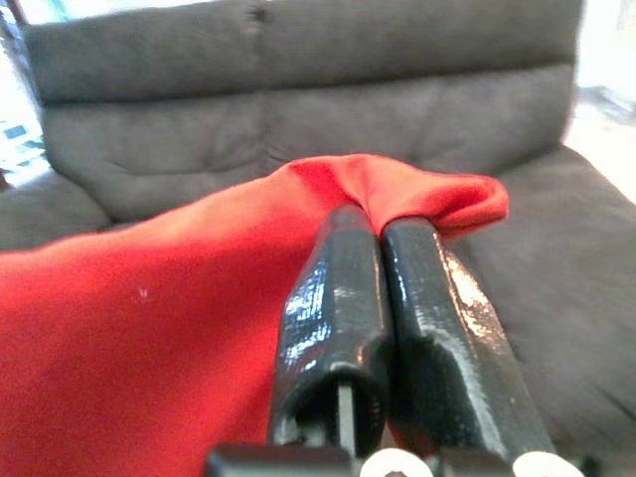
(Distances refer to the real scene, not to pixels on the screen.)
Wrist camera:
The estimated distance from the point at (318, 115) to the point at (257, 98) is 16.6 cm.
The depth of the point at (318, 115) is 93.0 cm.
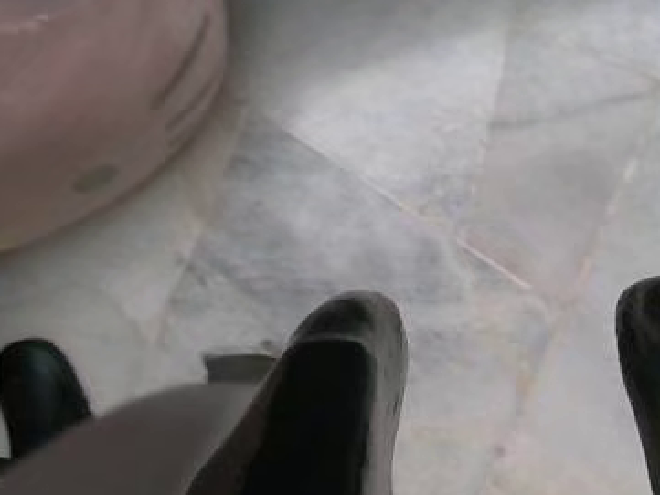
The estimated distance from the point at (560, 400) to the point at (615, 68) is 27.7 cm.
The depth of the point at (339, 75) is 60.5 cm.
